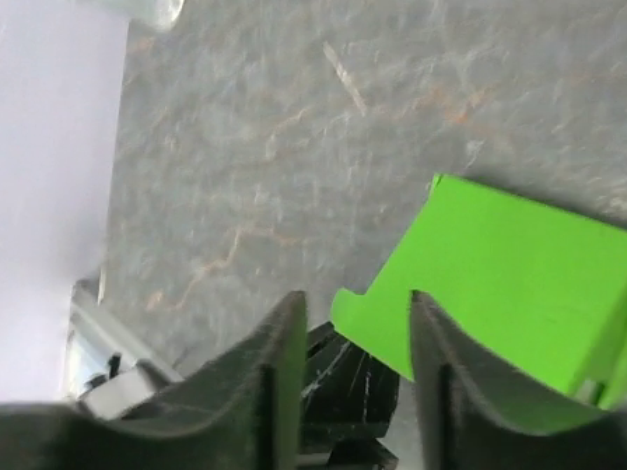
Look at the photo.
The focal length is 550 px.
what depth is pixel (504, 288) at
24.6 cm

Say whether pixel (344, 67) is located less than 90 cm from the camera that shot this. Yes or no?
Yes

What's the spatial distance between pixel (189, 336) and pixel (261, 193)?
17.9 cm

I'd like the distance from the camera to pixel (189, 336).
55.5 cm

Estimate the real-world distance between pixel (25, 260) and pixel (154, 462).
76.1 cm

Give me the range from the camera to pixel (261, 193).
46.7 cm

